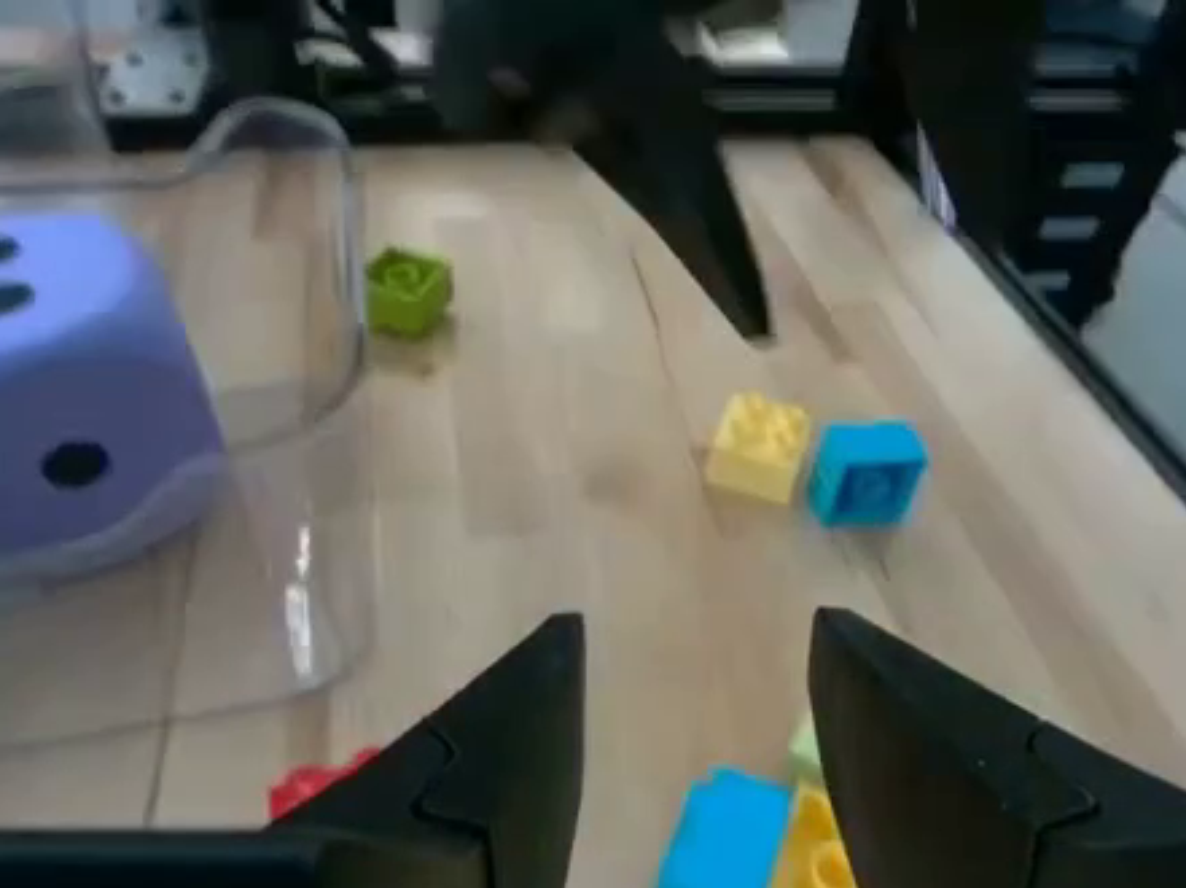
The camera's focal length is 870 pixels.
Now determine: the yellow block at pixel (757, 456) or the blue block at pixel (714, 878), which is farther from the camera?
yellow block
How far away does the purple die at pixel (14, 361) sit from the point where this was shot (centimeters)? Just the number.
22.4
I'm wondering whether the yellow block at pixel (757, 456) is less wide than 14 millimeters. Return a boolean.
false
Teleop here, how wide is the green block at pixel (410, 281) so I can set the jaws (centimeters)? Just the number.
3.3
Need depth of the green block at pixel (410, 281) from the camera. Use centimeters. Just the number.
36.5
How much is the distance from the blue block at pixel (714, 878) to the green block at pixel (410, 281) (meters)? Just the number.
0.269
